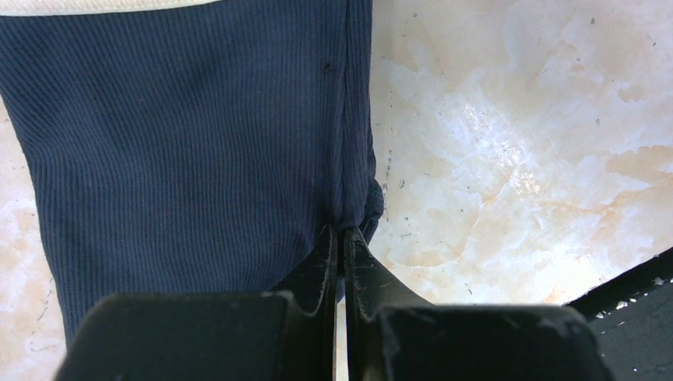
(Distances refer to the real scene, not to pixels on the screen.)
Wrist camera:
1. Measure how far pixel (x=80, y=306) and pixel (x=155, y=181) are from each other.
2.9 inches
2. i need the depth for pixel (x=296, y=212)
6.0 inches
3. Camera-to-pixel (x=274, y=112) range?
5.6 inches
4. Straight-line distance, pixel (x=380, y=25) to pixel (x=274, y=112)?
2.2 inches
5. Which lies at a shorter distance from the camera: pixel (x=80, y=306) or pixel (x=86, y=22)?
Pixel (x=86, y=22)
